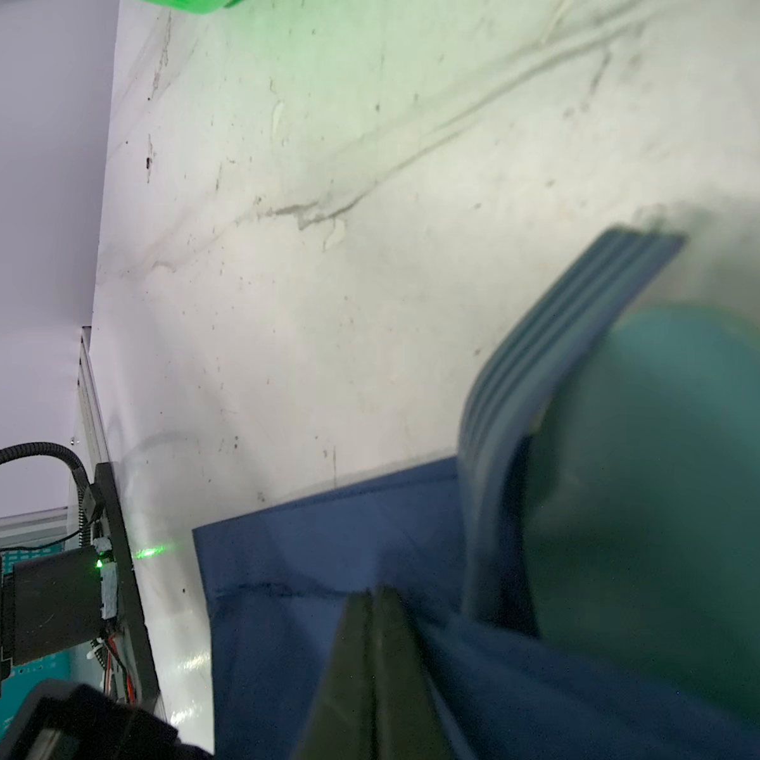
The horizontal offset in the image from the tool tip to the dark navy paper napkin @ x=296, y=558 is 20 mm to the left.
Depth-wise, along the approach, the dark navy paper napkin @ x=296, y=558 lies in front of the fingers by 28 mm.
